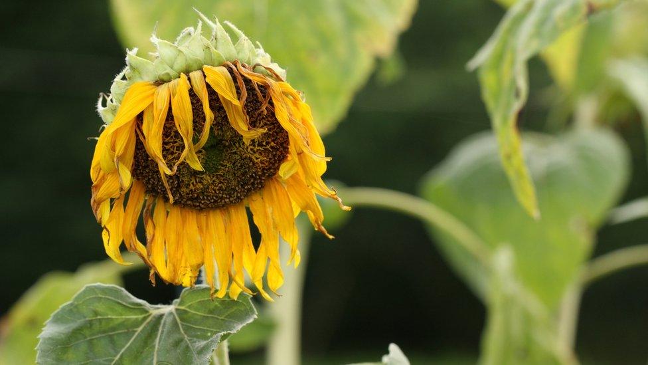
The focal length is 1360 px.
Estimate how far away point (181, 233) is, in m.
0.758
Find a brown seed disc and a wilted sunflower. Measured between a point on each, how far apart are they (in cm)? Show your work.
Brown seed disc: pixel (216, 155), depth ≈ 76.4 cm
Wilted sunflower: pixel (206, 162), depth ≈ 76.1 cm
Offset across the image ≈ 0.7 cm
Depth offset = 76.4 − 76.1 = 0.3 cm
Straight-line distance = √(offset across the image² + depth offset²) = √(0.7² + 0.3²) = 0.8 cm
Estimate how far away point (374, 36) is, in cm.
112.7
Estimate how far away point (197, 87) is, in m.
0.720
